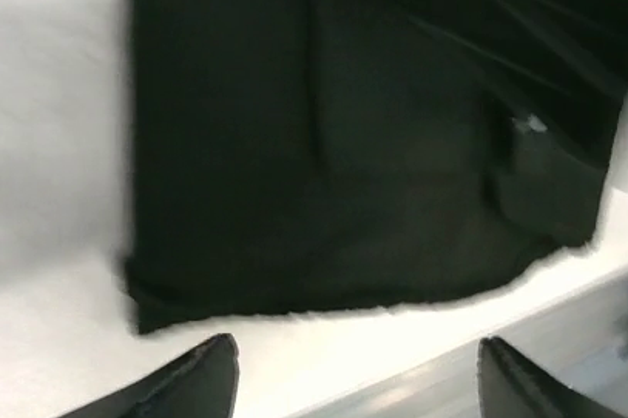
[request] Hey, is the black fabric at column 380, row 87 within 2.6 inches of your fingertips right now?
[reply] No.
